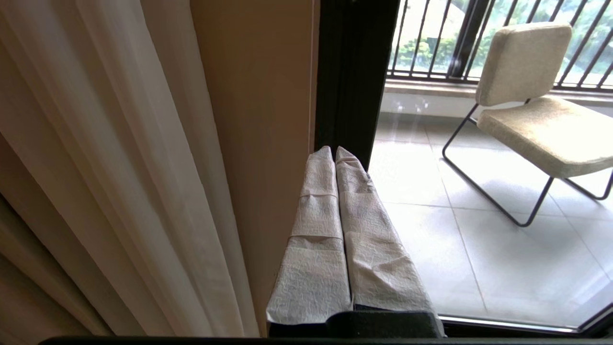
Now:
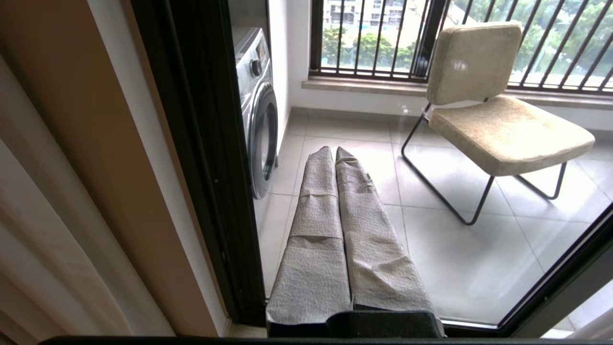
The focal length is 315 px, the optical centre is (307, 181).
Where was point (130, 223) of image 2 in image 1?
[264, 235]
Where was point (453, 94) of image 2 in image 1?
[503, 95]
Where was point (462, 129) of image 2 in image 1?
[518, 131]
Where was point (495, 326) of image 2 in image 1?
[574, 329]
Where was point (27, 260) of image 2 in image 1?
[178, 278]
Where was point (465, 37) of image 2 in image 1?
[519, 37]
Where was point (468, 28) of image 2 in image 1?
[522, 29]
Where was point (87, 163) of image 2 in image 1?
[243, 174]
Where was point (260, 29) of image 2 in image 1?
hidden
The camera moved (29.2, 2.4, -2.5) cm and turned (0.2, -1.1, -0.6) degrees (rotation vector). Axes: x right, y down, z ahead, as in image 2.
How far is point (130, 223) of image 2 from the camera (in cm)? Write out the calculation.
Match in image 1: (264, 235)
Lens distortion: small
Corrected for the turn = (264, 235) rotated by (-0.2, 1.1, 0.6) degrees = (270, 236)
Disparity in x = 270 − 130 = 140 px
Pixels from centre = 270 − 307 = -37 px
Depth = (focal length × move right − pixels from centre × move ahead) ÷ disparity = (315 × 29.2 − (-37) × (-2.5)) ÷ 140 = (9198 − 92.5) ÷ 140 = 9105.5 ÷ 140 = 65.0 cm
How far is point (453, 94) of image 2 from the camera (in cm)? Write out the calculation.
Match in image 1: (503, 95)
Lens distortion: small
Corrected for the turn = (503, 95) rotated by (-0.2, 1.1, 0.6) degrees = (512, 97)
Disparity in x = 512 − 453 = 59 px
Pixels from centre = 512 − 307 = 205 px
Depth = (focal length × move right − pixels from centre × move ahead) ÷ disparity = (315 × 29.2 − 205 × (-2.5)) ÷ 59 = (9198 − (-512.5)) ÷ 59 = 9710.5 ÷ 59 = 164.6 cm
